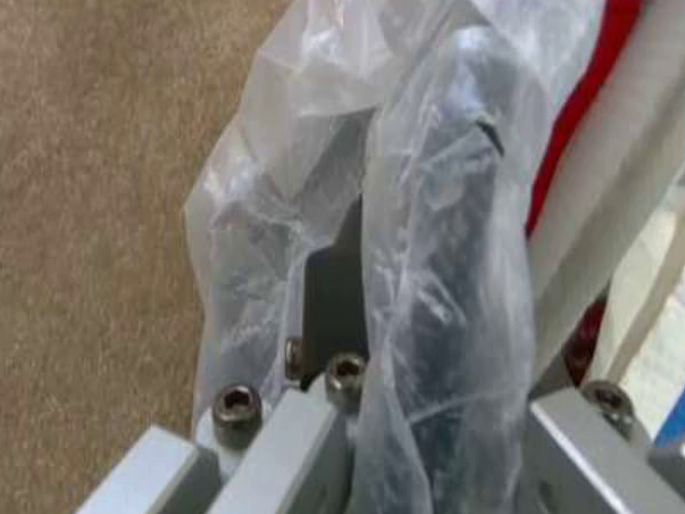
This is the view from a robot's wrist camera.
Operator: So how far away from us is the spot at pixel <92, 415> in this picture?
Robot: Approximately 32.5 cm
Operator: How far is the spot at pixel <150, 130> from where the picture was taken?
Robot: Approximately 38.7 cm
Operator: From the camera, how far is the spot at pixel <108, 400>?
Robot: Approximately 33.0 cm
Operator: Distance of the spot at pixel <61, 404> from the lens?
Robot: Approximately 32.0 cm
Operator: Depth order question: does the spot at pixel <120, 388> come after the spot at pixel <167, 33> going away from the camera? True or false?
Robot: False
